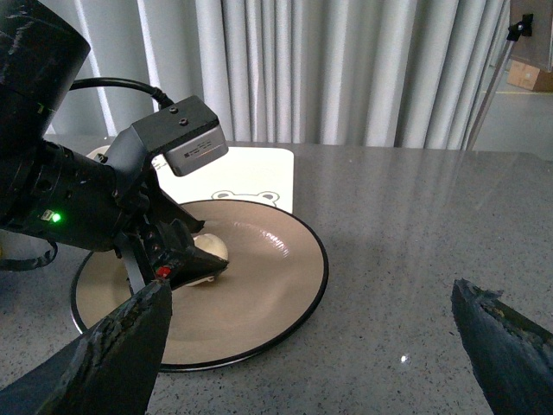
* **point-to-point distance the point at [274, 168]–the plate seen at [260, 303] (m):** 0.336
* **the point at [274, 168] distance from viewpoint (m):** 0.597
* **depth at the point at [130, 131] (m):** 0.224
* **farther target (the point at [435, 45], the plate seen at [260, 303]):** point at [435, 45]
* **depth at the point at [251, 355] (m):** 0.227
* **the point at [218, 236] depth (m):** 0.374
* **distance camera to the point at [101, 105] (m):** 0.719
